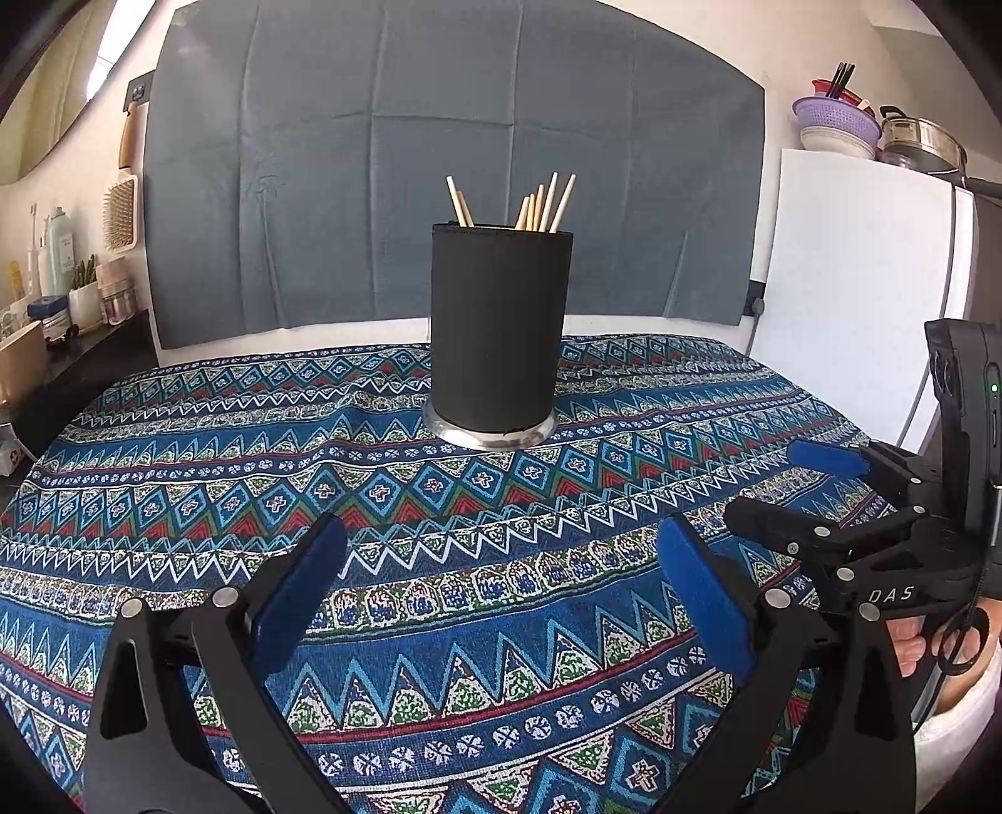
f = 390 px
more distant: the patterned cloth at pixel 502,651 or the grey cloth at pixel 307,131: grey cloth
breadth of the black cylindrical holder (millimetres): 100
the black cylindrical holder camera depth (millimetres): 248
